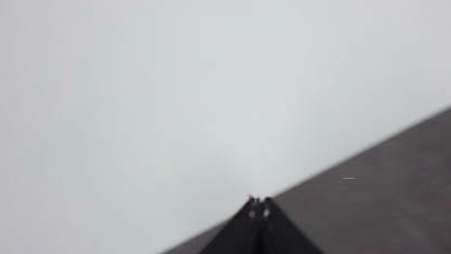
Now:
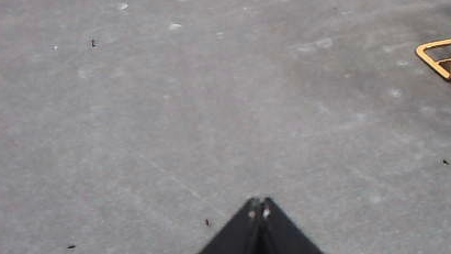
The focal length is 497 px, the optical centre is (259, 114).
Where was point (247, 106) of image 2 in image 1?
out of view
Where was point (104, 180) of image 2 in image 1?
out of view
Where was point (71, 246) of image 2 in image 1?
out of view
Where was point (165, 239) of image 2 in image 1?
out of view
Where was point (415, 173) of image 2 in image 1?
out of view
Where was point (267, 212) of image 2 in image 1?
on the gripper
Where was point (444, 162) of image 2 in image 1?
out of view
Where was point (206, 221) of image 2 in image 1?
out of view
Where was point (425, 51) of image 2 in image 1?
out of view
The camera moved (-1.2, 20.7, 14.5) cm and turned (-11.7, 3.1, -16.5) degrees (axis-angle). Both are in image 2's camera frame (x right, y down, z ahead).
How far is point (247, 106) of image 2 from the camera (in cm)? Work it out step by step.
Match in image 1: out of view, so can't triangulate
Depth ≈ 36.5 cm
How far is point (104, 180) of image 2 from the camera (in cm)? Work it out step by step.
Match in image 1: out of view, so can't triangulate
Depth ≈ 30.8 cm
